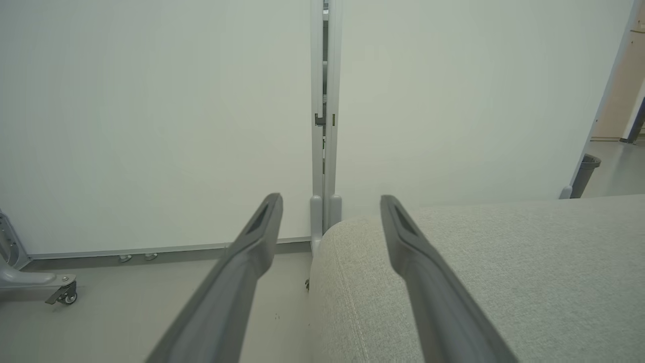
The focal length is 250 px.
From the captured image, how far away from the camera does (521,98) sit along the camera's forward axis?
2.545ft

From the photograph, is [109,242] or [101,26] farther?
[109,242]

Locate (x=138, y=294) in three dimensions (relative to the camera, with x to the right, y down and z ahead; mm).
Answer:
(-550, 338, 720)

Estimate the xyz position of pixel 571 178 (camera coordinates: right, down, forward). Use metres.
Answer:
(0.967, -0.012, 0.920)

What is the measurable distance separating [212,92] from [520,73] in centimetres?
92.3

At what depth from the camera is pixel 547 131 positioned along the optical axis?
2.735 feet

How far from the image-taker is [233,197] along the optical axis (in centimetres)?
77.9

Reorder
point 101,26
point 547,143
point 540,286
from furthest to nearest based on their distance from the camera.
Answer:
point 547,143
point 101,26
point 540,286

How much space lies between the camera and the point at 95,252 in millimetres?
783

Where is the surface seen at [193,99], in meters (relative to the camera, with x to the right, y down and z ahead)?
(-0.346, -0.222, 0.660)

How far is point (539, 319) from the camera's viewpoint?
24.5cm

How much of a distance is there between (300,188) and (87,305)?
2.312ft

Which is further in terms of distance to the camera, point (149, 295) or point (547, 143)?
point (547, 143)

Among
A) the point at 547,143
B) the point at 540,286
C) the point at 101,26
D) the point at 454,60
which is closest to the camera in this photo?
the point at 540,286

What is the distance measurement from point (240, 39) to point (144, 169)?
46.0cm

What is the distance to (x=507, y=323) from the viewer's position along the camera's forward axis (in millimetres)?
245

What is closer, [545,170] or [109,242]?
[109,242]

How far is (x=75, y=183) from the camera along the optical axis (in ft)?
2.27

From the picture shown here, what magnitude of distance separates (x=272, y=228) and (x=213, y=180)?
0.73 m

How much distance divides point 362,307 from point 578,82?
1.06 meters

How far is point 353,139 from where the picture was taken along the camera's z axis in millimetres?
760

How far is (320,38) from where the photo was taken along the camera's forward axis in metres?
0.65

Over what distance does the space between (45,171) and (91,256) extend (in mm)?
335
